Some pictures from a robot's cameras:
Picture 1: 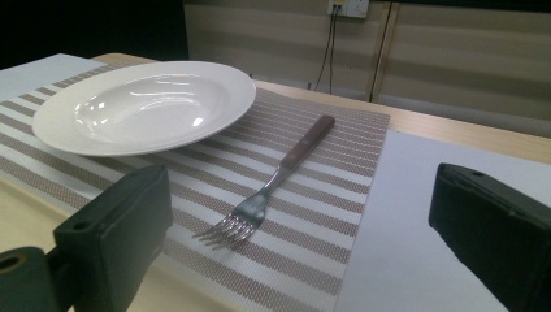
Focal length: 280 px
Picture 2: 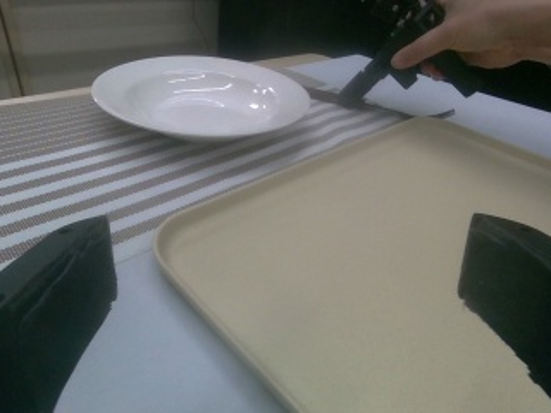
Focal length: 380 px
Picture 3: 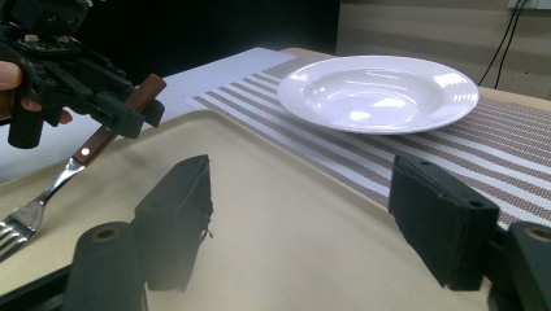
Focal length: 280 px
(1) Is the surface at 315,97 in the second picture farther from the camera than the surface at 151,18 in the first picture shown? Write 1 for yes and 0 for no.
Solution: 0
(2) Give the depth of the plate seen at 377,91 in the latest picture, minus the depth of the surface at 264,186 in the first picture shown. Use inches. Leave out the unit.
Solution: 5.2
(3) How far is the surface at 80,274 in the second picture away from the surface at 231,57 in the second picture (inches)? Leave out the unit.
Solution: 63.8
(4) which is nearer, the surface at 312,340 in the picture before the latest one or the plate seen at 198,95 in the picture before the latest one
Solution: surface at 312,340 in the picture before the latest one
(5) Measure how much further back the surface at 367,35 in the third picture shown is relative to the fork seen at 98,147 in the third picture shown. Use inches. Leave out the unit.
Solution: 49.5
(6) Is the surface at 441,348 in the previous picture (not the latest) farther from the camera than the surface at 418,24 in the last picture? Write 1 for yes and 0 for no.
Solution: 0
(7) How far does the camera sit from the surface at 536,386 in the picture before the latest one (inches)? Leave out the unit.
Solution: 7.5
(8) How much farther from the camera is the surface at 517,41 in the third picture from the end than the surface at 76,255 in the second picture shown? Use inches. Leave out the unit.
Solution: 39.2
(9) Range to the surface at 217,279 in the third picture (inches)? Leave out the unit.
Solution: 7.0
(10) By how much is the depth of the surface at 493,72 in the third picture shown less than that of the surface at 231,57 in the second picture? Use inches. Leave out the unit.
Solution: 14.4
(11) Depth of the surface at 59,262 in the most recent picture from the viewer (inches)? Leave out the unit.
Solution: 7.8
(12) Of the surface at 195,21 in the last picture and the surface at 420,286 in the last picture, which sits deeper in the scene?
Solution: surface at 195,21 in the last picture
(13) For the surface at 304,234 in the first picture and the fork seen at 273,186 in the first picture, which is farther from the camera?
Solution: fork seen at 273,186 in the first picture
